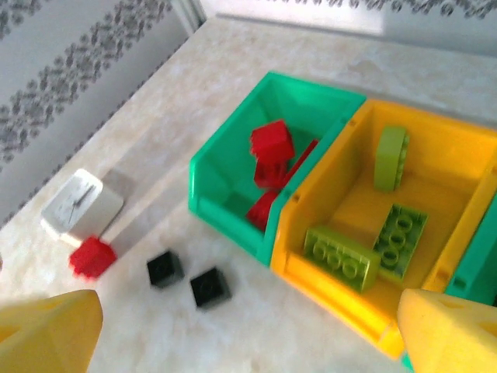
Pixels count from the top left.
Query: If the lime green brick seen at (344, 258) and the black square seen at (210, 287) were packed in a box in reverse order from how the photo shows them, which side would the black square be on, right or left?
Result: Right
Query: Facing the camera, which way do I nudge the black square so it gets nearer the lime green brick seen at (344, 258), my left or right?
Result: Left
